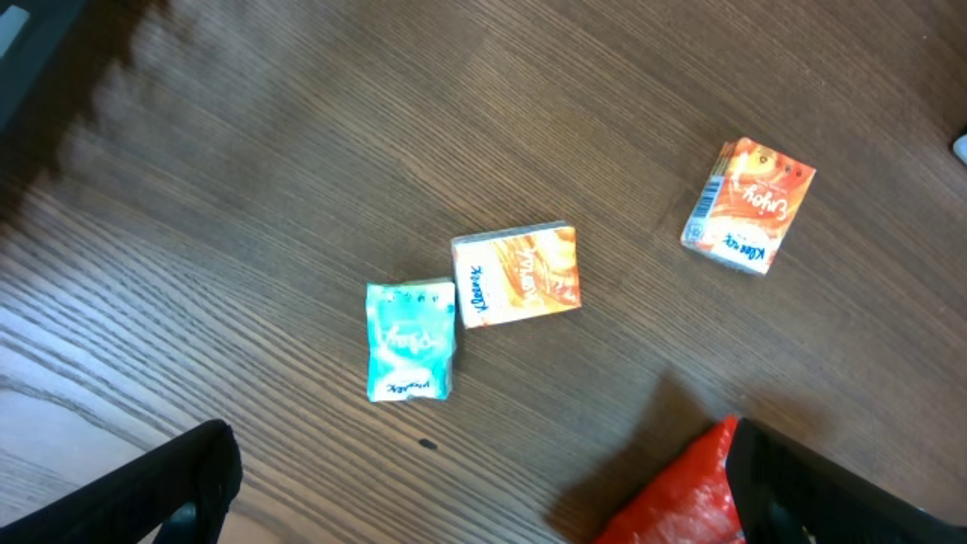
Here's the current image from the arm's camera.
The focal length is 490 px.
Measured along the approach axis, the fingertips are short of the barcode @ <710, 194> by 230 millimetres.
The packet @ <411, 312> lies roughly 185 millimetres from the fingertips.
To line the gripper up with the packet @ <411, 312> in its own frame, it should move 40 millimetres to the left and 68 millimetres down.
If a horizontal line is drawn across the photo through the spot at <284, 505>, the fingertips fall above it.
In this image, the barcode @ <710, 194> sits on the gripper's right.
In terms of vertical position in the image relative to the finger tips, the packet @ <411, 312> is further up.
